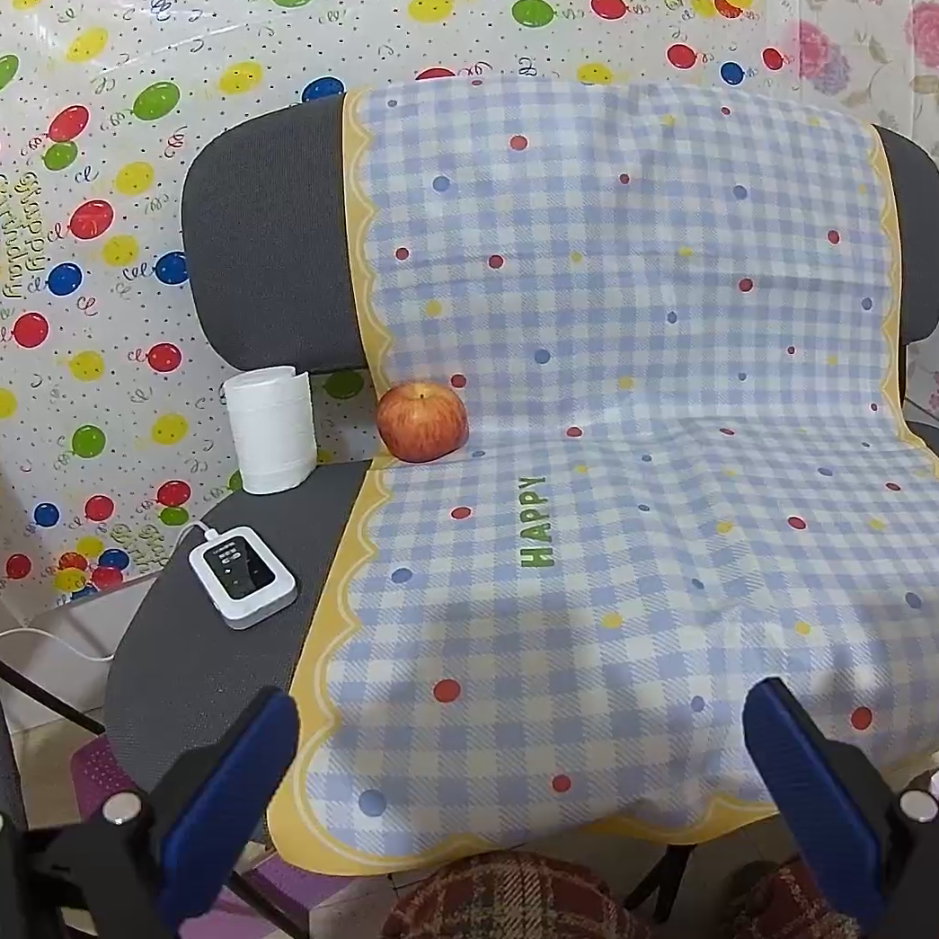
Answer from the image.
From the camera's angle, does the red apple head right if it's pushed away from the white paper roll?
Answer: yes
With x increasing toward the image's left edge, which of the white paper roll or the red apple has the smaller x?
Answer: the red apple
Which way should the blue checked cloth @ 688,498 slide to get farther from the centre of the photo, left or right?
Answer: right
